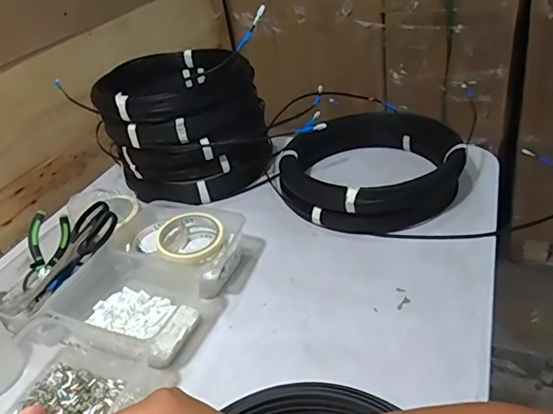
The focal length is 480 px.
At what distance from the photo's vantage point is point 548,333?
1333mm

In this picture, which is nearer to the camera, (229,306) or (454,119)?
(229,306)

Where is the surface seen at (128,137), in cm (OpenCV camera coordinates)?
(-24.1, -11.4, 78.0)

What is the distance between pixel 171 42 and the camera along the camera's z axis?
1.492 meters

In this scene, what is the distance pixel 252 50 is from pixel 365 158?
763 millimetres

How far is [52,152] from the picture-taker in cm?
102.4

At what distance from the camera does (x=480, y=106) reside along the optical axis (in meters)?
1.360

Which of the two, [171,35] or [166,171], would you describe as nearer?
[166,171]

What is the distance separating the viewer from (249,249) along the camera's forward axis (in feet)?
2.364

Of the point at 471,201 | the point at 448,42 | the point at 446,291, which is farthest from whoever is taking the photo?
the point at 448,42

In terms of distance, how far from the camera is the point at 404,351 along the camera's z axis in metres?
0.547

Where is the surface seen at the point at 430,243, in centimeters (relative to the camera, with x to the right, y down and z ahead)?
(21.0, 5.0, 65.9)

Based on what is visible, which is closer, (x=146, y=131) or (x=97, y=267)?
(x=97, y=267)

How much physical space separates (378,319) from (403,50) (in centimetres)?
97.7

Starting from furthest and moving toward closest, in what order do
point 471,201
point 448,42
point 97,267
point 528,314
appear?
point 528,314, point 448,42, point 471,201, point 97,267

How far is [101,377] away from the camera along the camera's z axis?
1.869 ft

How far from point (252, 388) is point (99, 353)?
20.8cm

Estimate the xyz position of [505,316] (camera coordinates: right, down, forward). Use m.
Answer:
(0.660, 0.317, 1.396)

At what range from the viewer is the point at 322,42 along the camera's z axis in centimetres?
141.0

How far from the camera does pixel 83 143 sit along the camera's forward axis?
1.081 m

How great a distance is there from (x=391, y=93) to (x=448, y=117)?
0.179m

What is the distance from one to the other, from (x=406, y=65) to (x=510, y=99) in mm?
293

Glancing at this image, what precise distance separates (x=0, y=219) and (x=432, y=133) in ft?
2.690
